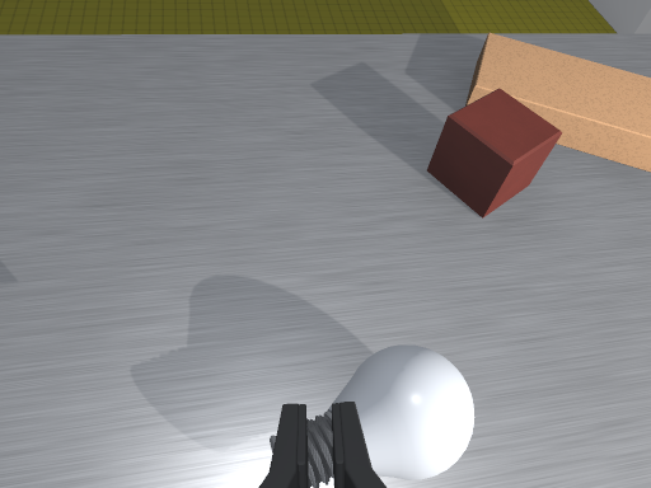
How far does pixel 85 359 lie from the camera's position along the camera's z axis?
238 mm

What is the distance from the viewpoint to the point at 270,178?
1.046ft

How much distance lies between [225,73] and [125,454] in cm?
27.2

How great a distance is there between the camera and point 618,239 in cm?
32.1

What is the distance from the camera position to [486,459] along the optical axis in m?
0.231

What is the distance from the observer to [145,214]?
11.49 inches

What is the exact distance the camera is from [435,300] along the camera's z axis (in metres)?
0.279

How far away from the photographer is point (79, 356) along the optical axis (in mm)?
239

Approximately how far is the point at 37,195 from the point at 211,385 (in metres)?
0.158

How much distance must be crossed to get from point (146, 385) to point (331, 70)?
272 millimetres

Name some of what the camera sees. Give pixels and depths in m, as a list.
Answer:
- bulb (401, 416): 0.188 m
- box (572, 98): 0.358 m
- block (491, 150): 0.286 m

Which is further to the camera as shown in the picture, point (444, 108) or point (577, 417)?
point (444, 108)

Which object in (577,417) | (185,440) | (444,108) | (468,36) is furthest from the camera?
(468,36)

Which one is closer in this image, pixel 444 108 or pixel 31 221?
pixel 31 221

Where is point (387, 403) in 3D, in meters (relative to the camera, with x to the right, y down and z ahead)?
(0.024, 0.061, 0.191)

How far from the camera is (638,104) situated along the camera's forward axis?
363 mm

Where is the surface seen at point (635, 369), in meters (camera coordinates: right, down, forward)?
(0.165, 0.067, 0.267)

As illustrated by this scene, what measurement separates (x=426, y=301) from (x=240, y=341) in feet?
0.339
